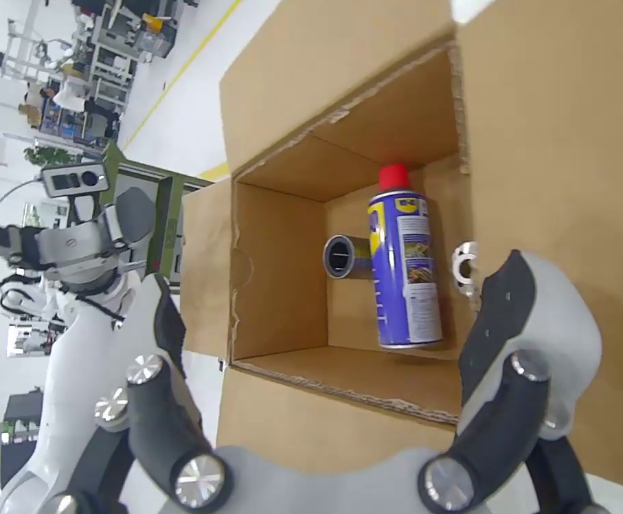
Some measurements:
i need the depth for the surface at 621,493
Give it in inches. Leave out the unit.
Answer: 8.6
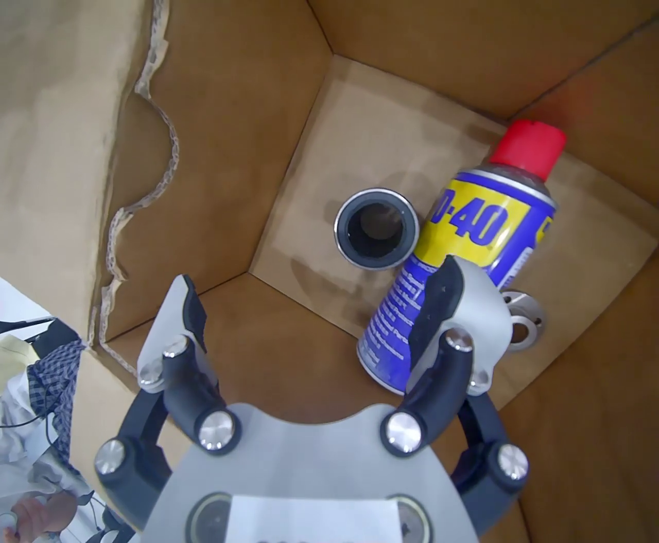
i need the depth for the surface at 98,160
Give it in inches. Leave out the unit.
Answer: 3.7
